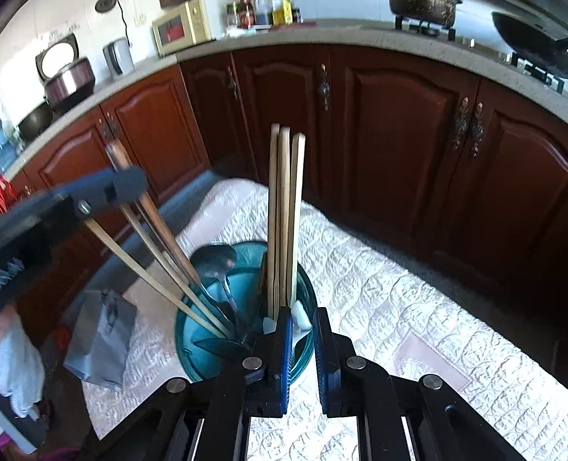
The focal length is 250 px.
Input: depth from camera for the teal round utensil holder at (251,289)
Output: Approximately 215 mm.
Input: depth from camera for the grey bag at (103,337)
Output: Approximately 239 mm.
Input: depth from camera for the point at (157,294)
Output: Approximately 335 mm.
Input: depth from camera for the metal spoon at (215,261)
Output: Approximately 179 mm.
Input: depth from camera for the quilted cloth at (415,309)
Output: Approximately 227 mm.
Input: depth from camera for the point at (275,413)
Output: Approximately 62 mm.
